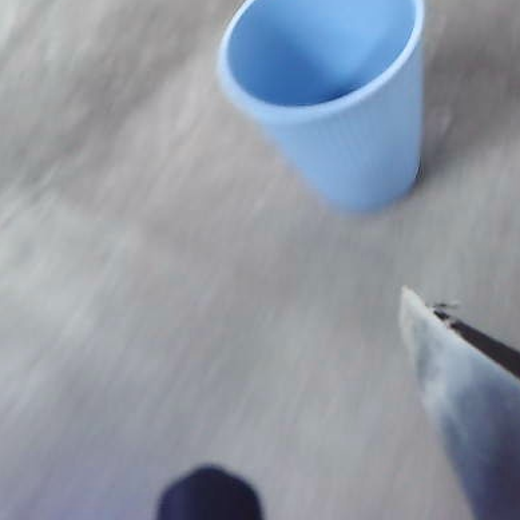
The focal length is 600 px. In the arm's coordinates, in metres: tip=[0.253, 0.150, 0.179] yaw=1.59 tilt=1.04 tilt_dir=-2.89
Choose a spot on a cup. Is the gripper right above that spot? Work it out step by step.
Cup: pixel (321, 48)
Where the gripper would land: (340, 471)
Offset right in the image ≈ 0.028 m, after correcting for the viewing angle (in raw pixels, the point is left of the landing spot)
Offset up in the image ≈ 0.172 m
Image right, in the arm's axes = (cos(yaw), sin(yaw)) = (cos(1.59), sin(1.59)) = (-0.019, 1.000)
Image up, in the arm's axes = (-sin(yaw), cos(yaw)) = (-1.000, -0.019)
Move = offset right * image right + offset up * image up = 0.028 * (-0.019, 1.000) + 0.172 * (-1.000, -0.019) = (-0.173, 0.025) m
Goal = tip + move = (0.253, 0.150) + (-0.173, 0.025) = (0.080, 0.175) m
Distance to move = sqrt((-0.173)^2 + 0.025^2) = 0.175 m
Lined up (within 0.02 m)? 0.175 >= 0.02, so no
